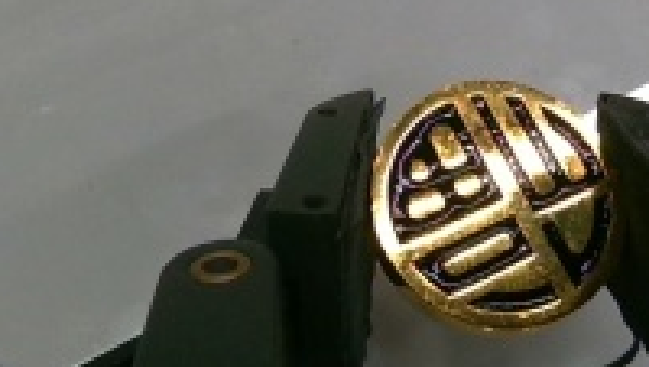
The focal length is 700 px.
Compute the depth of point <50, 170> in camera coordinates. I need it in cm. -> 12.7 cm
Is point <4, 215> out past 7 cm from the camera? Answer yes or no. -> yes
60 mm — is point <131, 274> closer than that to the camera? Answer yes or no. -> no
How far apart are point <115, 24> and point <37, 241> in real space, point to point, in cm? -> 4.2 cm
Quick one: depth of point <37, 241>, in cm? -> 12.3 cm
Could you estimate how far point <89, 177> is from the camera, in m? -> 0.126 m
